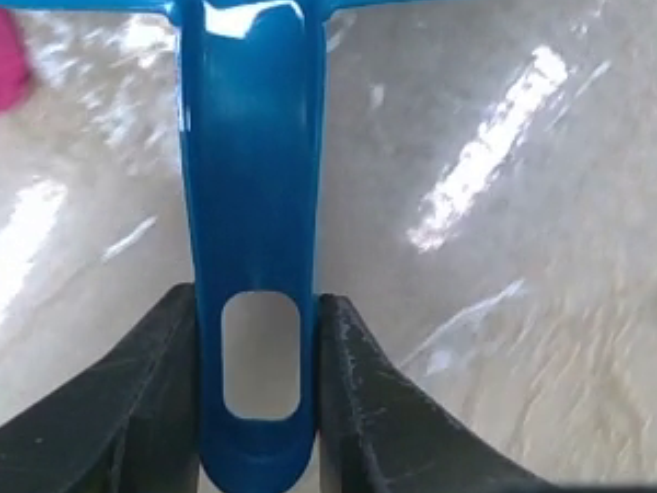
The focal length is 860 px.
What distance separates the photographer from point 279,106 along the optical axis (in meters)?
0.131

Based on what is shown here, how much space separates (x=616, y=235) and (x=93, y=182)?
0.334ft

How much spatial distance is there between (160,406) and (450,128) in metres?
0.086

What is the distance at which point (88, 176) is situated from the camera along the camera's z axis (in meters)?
0.161

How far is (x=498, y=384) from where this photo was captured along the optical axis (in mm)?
176

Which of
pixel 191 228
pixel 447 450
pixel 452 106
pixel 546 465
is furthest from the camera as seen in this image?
pixel 546 465

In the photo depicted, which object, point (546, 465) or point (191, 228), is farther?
point (546, 465)

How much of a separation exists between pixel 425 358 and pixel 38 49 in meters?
0.096

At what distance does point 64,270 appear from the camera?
166 mm

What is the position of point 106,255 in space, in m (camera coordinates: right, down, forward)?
(-0.043, 0.001, 0.166)

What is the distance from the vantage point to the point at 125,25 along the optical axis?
0.504ft

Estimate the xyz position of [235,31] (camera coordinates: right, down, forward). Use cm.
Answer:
(-1.4, -3.3, 12.7)

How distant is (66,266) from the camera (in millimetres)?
166

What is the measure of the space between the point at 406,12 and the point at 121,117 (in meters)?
0.057

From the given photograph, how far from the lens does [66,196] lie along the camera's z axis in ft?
0.532

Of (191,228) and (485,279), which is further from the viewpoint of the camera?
(485,279)

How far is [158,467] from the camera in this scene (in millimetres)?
97

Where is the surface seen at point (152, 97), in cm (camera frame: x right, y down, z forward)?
(-3.3, -2.8, 15.8)

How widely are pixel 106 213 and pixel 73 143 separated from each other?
0.015 metres

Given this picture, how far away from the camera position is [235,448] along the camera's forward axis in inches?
5.70

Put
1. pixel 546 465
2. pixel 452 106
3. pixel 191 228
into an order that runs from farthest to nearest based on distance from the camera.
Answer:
pixel 546 465 > pixel 452 106 > pixel 191 228

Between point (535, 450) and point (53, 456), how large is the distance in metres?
0.123

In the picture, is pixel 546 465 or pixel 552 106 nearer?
pixel 552 106
